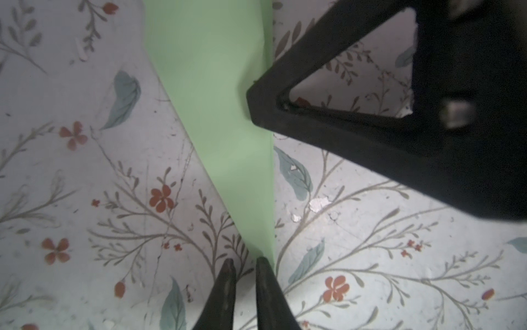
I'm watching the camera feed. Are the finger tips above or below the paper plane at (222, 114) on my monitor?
Below.
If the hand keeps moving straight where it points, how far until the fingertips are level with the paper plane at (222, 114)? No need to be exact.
3cm.
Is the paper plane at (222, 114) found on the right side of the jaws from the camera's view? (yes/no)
No.
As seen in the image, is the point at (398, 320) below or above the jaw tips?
Below.
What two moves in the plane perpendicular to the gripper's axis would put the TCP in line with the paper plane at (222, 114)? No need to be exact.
1cm to the left, 7cm up.
